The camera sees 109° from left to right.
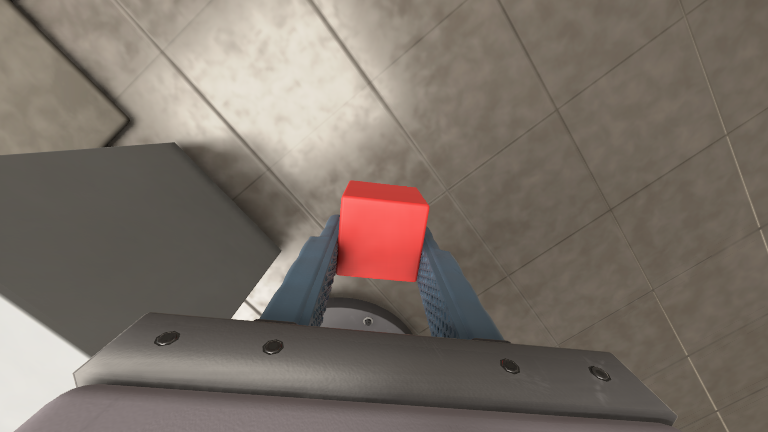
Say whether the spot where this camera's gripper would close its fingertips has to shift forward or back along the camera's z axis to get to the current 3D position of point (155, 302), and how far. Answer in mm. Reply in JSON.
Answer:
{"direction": "forward", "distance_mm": 165}

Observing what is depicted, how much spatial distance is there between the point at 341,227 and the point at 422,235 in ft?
0.153

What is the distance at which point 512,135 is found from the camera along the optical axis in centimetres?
64.1

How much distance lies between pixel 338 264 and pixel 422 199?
0.063 meters

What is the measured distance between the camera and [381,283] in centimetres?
74.7

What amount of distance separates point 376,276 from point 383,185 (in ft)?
0.208

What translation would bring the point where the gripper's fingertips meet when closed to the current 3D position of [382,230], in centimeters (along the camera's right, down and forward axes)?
(0.4, -0.6, -4.9)

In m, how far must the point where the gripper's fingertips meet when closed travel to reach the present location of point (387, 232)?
0.049

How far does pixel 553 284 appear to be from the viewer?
30.17 inches

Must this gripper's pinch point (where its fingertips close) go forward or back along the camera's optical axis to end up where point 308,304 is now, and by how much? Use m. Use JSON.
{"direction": "back", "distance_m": 0.107}

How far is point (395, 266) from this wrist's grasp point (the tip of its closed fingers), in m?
0.046

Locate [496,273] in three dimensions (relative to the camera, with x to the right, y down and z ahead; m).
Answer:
(0.303, 0.155, 0.750)

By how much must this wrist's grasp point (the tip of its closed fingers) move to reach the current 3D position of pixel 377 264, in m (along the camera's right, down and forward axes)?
(0.001, 0.015, -0.042)

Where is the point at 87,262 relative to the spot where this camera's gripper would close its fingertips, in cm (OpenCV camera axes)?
(-35.4, 4.2, 12.8)

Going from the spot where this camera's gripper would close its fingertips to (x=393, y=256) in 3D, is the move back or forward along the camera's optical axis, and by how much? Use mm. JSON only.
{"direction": "back", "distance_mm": 43}

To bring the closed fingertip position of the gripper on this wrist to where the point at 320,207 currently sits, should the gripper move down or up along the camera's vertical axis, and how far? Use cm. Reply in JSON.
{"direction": "up", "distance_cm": 3.5}

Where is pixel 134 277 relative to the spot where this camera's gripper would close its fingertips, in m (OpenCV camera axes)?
(-0.328, 0.068, 0.163)

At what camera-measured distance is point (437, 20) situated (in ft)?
1.860

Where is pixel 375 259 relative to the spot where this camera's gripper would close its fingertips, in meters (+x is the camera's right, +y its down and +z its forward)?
(-0.001, 0.012, -0.043)

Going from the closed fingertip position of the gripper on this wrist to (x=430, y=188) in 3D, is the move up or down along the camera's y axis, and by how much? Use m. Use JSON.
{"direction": "up", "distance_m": 0.080}
